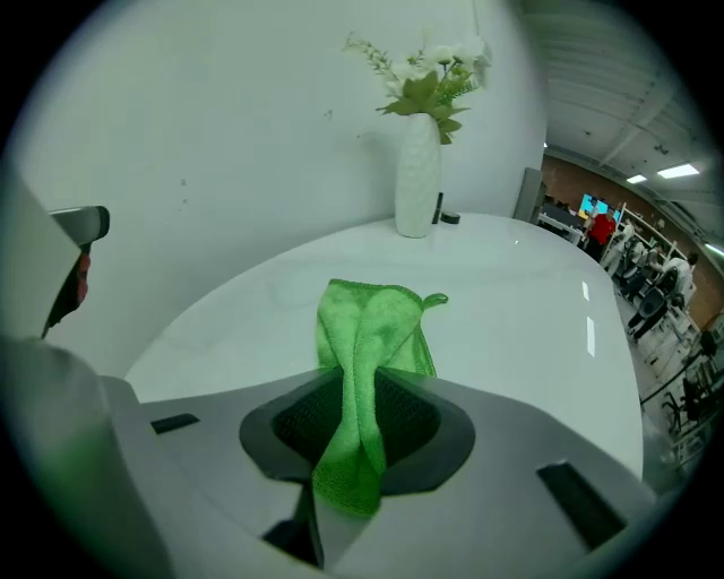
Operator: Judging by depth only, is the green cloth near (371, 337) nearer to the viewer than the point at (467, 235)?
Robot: yes
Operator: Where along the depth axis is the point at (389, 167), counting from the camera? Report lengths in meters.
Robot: 0.326 meters.
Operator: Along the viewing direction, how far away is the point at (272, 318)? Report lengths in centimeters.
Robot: The point at (272, 318) sits about 15.8 centimeters away.
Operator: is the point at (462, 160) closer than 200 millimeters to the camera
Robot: no
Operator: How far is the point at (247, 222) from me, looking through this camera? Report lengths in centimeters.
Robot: The camera is 23.7 centimeters from the point at (247, 222).
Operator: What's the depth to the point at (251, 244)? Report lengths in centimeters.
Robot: 25.9 centimeters from the camera.
